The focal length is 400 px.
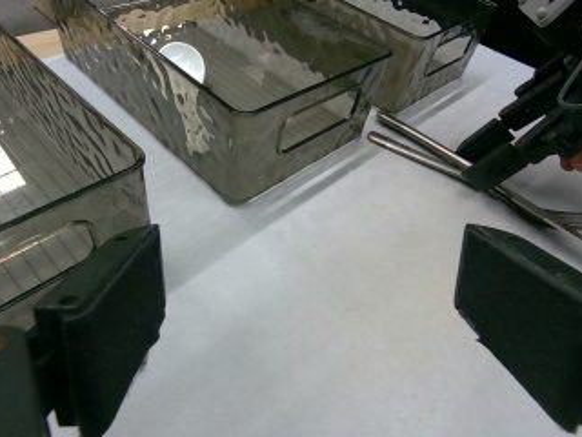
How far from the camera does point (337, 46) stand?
321 mm

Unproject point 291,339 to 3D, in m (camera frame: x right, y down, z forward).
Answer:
(0.000, 0.066, 0.215)

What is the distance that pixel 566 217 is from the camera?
29.7 centimetres

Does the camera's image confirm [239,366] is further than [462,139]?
No

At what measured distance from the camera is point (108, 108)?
1.063 feet

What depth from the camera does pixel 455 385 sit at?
0.697 ft

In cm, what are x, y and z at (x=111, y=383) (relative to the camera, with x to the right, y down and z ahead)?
(-3.2, 2.9, 6.9)

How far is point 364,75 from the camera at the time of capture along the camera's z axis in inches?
11.14

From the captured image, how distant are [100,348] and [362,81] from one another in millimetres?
265

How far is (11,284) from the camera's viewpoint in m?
0.21

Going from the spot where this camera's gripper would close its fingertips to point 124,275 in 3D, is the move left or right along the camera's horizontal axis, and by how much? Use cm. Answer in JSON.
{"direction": "left", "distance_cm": 3.8}

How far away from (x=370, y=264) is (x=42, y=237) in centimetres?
18.4

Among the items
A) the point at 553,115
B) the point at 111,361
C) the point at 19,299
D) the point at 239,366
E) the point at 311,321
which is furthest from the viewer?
the point at 553,115

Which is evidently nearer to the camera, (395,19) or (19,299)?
(19,299)

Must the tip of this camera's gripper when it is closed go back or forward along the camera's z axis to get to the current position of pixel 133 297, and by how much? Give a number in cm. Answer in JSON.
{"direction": "back", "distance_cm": 3.6}

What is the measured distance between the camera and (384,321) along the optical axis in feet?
0.76

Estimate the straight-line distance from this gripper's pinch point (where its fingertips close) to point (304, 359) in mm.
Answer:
116

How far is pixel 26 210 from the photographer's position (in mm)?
240

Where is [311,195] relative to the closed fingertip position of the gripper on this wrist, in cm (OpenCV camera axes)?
(0.9, -2.4, 17.8)

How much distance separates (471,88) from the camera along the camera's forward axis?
441 millimetres

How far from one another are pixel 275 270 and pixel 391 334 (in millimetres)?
77

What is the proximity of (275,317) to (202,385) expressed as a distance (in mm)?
53

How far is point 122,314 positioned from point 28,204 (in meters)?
0.22

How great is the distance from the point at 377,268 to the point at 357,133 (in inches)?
5.24

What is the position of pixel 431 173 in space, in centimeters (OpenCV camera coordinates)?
(11.7, -3.7, 33.1)

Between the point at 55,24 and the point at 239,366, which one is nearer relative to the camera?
the point at 239,366

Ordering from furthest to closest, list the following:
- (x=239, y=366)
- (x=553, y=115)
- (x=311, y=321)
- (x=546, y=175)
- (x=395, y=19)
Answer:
(x=395, y=19), (x=546, y=175), (x=553, y=115), (x=311, y=321), (x=239, y=366)
